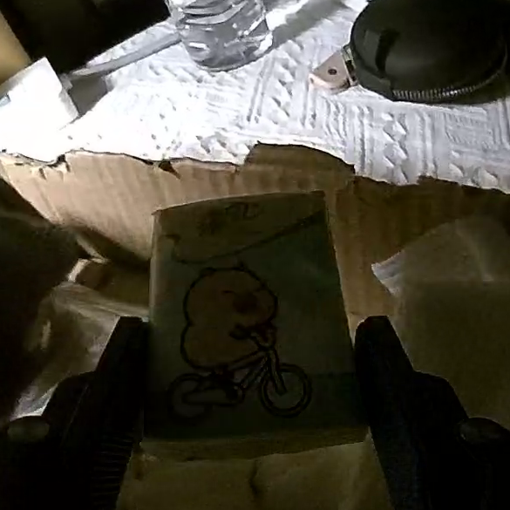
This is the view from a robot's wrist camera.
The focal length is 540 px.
Which side, right or left, should the arm veer to deliberately nudge the folded white towel at (496,307)? -> right
For the part of the folded white towel at (496,307) to be deleted by the crop, which half of the frame should be trimmed off, left or right? -> right
